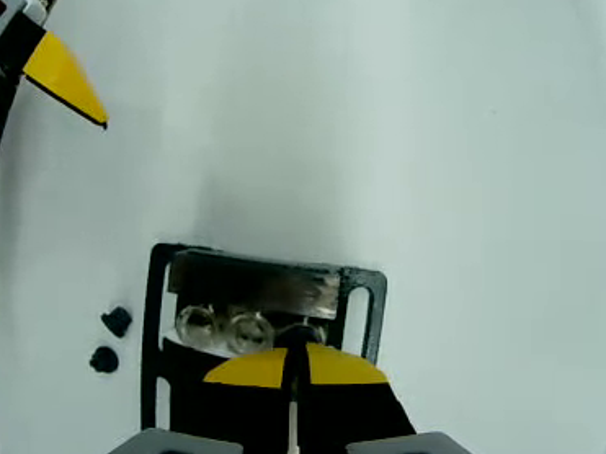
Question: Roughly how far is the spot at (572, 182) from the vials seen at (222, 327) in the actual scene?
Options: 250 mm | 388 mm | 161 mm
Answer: 250 mm

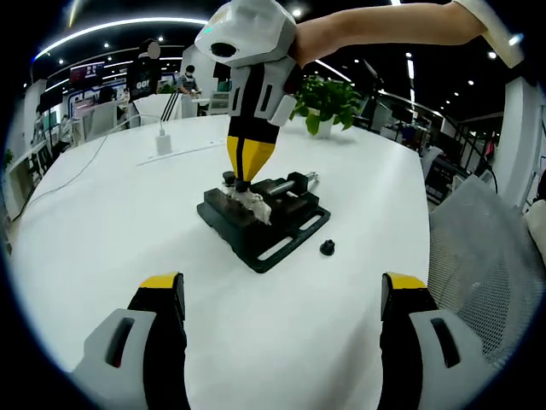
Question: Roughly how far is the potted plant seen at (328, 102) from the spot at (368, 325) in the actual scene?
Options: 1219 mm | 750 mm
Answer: 750 mm

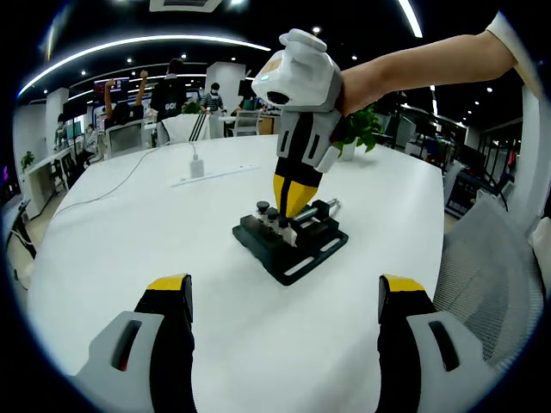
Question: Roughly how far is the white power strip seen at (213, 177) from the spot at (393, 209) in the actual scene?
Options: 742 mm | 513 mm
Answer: 513 mm

